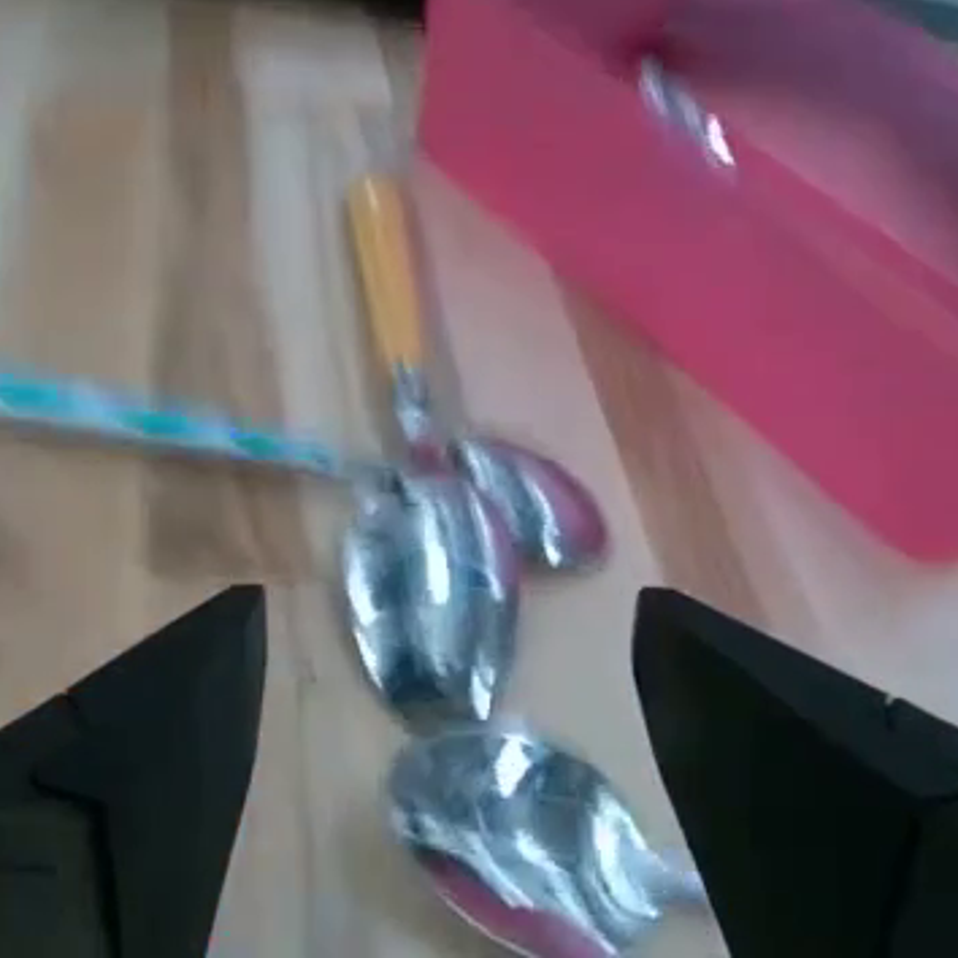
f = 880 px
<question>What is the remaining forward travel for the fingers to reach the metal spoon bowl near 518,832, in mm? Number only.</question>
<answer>32</answer>
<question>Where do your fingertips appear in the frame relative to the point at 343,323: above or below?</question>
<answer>below</answer>
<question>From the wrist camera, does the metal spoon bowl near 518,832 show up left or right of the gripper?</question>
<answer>right</answer>
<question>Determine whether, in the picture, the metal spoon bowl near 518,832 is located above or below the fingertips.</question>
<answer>below</answer>
